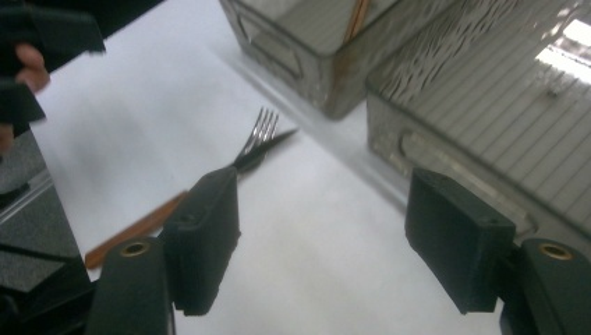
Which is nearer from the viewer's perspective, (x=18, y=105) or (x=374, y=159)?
(x=18, y=105)

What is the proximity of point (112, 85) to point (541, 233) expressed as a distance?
403 mm

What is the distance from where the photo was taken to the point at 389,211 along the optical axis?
0.728ft

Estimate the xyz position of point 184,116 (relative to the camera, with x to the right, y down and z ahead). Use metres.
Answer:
(-0.110, -0.051, 0.302)

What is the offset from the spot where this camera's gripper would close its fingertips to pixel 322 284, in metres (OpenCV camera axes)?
(0.010, 0.074, 0.097)

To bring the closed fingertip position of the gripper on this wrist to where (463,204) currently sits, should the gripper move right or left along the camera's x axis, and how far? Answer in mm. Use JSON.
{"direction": "right", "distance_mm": 33}

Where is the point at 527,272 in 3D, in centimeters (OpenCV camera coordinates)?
(4.8, 2.2, 6.2)

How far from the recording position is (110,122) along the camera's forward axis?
0.32 metres

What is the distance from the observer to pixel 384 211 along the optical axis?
8.77 inches

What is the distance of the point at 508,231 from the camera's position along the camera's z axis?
2.61 inches

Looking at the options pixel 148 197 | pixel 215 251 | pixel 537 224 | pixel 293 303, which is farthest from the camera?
pixel 148 197

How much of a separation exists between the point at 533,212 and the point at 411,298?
0.09 metres

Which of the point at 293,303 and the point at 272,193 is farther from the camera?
the point at 272,193

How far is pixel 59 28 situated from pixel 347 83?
0.655 ft

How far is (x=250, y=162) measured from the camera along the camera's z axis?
0.840 feet

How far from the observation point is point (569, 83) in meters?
0.23

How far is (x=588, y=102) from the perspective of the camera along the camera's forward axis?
0.741ft

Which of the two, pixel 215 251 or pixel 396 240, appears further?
pixel 396 240

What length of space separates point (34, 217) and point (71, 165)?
3.731ft

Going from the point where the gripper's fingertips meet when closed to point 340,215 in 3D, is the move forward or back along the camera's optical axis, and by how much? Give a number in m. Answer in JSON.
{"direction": "forward", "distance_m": 0.115}

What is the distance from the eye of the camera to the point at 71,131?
0.32 meters

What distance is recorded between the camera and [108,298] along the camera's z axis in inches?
2.11

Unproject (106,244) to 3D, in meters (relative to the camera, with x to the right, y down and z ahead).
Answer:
(-0.154, 0.063, 0.247)

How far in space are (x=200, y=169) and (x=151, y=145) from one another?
0.06 metres

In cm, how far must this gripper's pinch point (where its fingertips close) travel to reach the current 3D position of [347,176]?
13.2

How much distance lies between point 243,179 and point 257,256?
0.07 m

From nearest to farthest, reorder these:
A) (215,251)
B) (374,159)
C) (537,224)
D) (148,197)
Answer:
(215,251), (537,224), (374,159), (148,197)
